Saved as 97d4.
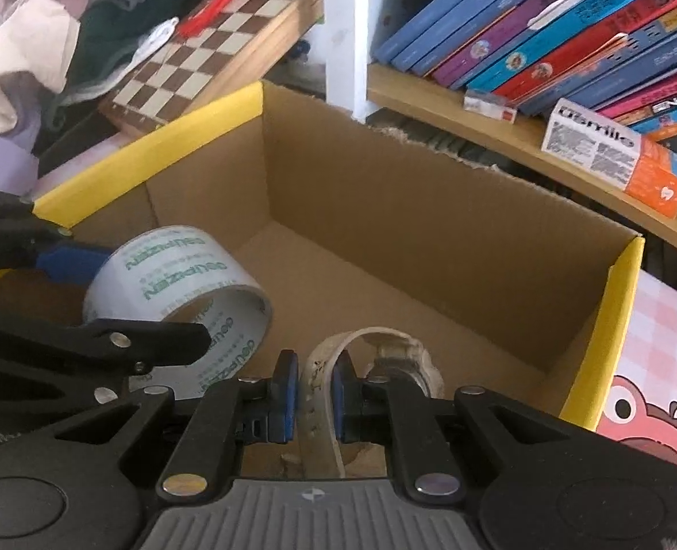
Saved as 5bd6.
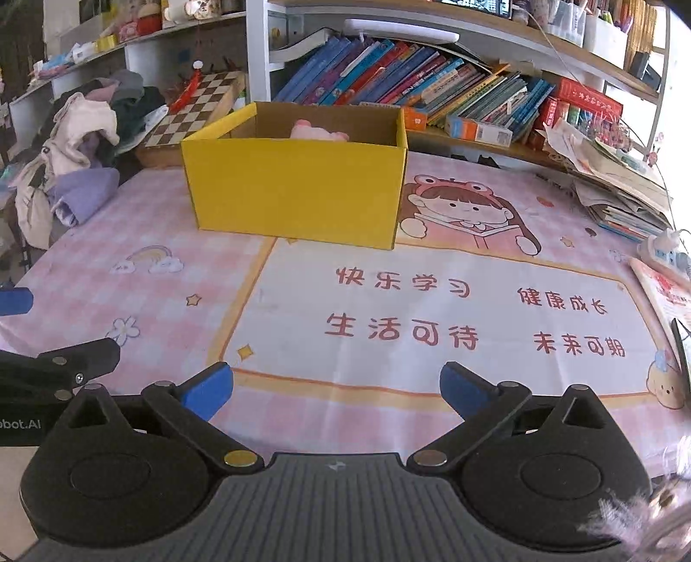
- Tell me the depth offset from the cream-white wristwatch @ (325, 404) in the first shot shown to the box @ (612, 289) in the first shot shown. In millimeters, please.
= 48
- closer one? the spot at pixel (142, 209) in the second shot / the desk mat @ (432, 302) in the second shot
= desk mat @ (432, 302) in the second shot
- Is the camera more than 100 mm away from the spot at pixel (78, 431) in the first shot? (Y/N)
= N
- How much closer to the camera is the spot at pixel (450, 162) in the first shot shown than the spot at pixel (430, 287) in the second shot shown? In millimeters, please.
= 109
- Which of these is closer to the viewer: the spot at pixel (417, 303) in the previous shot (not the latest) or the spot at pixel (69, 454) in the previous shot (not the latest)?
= spot at pixel (69, 454) in the previous shot (not the latest)
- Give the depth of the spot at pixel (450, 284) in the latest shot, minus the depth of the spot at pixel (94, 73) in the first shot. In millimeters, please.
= -88
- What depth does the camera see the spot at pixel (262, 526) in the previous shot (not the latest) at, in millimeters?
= 49
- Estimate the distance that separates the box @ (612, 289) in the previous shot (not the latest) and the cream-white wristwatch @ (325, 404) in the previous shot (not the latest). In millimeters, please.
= 131
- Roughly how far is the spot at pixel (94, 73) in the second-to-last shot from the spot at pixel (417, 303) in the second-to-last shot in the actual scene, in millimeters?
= 437
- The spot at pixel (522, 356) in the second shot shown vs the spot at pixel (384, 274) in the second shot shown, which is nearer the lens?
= spot at pixel (522, 356) in the second shot shown
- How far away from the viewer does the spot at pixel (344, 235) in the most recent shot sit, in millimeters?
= 347
